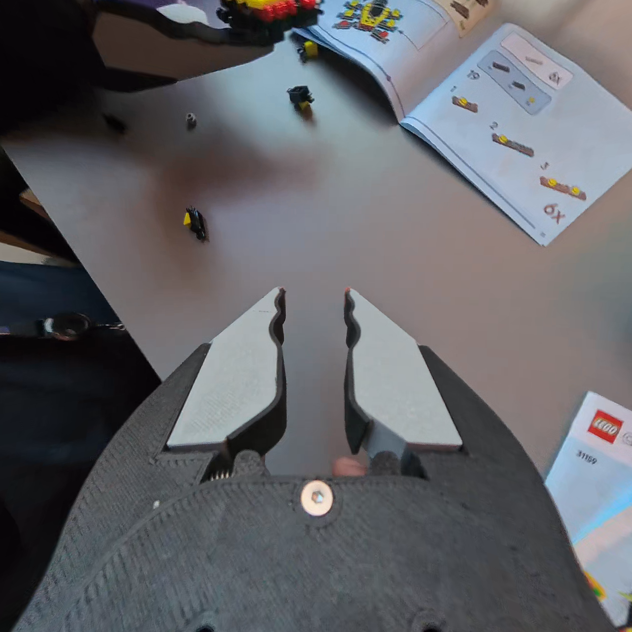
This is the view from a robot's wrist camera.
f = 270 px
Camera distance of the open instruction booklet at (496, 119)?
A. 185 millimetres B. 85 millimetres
A
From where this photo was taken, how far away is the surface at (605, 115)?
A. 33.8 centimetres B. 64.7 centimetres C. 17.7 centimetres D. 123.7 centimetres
C
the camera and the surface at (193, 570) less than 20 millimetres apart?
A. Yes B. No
B
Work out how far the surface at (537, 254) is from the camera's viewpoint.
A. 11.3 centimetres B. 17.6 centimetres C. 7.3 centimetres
B
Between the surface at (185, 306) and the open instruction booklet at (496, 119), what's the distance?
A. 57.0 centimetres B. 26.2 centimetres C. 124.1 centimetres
B
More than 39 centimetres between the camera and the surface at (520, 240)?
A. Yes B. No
B
